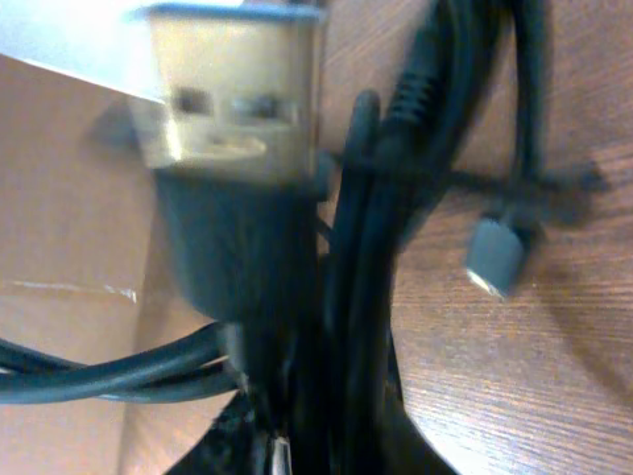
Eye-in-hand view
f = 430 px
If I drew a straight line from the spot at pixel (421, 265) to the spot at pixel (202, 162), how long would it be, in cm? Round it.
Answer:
About 19 centimeters
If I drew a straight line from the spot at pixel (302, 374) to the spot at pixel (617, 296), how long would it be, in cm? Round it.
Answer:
About 14 centimeters
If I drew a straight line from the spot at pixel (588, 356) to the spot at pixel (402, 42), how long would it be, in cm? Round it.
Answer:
About 22 centimeters
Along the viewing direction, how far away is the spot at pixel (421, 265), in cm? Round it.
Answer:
About 24 centimeters
